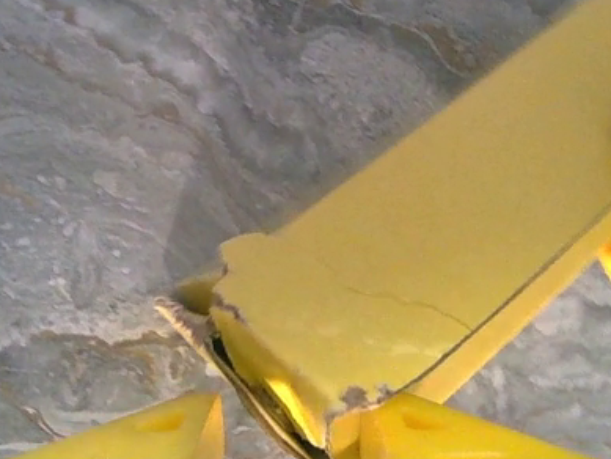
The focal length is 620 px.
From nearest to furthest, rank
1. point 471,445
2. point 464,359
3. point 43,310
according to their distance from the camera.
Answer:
1. point 471,445
2. point 464,359
3. point 43,310

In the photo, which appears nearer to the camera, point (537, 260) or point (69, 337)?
point (537, 260)

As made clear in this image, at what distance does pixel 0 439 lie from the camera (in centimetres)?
20.1

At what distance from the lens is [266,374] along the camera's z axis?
0.092m

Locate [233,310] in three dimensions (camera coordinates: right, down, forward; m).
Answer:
(-0.011, 0.012, 0.091)

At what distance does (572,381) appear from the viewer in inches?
10.04

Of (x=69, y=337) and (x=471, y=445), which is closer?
(x=471, y=445)

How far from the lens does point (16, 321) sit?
0.206 meters

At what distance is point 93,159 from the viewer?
0.218 m

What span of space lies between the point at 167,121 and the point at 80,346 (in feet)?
0.281

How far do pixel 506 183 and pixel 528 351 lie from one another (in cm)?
17.2

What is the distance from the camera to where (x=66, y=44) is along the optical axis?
0.723 feet

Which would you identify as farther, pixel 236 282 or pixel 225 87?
pixel 225 87

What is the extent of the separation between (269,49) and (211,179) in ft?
0.190

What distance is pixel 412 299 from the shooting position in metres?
0.092

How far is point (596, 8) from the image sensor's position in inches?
4.27

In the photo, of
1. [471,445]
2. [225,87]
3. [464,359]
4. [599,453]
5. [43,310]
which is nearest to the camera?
[471,445]

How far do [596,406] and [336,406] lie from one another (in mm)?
211

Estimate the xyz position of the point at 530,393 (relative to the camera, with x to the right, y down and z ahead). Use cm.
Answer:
(8.8, 6.4, 25.0)

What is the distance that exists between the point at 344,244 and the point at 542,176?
3.4 cm

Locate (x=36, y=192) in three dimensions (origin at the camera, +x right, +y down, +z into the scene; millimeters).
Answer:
(-95, -13, 212)

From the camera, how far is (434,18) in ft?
0.853
